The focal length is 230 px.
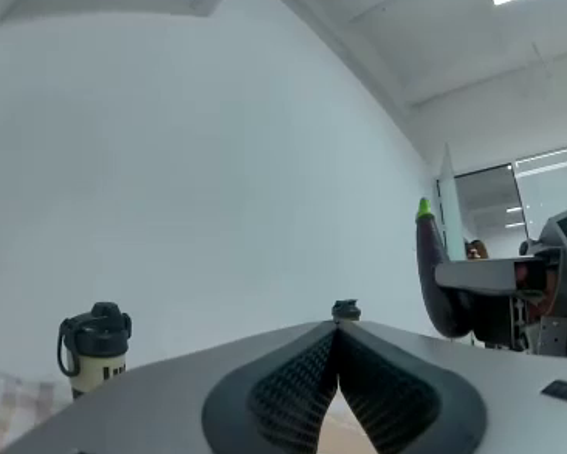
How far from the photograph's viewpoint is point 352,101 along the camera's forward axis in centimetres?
127.2

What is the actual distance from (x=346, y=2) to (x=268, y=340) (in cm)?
234.1

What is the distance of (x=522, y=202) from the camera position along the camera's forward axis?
77.85 inches

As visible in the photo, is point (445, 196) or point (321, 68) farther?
point (445, 196)

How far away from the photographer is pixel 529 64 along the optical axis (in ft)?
4.446

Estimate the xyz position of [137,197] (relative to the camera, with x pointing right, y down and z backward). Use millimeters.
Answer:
(-344, -61, -527)

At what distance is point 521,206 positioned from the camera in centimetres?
200.4

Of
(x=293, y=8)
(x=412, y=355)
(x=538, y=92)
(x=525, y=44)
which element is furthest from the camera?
(x=538, y=92)

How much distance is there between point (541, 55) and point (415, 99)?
1.734m

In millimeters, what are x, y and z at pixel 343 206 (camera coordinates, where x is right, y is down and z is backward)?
(277, -93, -1070)

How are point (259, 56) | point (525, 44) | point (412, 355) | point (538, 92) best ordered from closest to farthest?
point (412, 355) → point (259, 56) → point (525, 44) → point (538, 92)

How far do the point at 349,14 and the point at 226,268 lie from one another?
7.196 ft

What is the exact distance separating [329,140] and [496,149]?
2.502 m

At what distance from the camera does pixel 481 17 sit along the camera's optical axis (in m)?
1.178

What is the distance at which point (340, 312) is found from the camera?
0.709 meters

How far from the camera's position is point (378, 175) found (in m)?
1.384

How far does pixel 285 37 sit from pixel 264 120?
51.4 centimetres

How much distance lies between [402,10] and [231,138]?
221.1 cm

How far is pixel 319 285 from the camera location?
35.38 inches

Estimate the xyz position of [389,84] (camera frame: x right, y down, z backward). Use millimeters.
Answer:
(1163, -1660, -2199)

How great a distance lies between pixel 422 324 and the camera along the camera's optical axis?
64.22 inches

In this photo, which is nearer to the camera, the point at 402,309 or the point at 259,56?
the point at 259,56
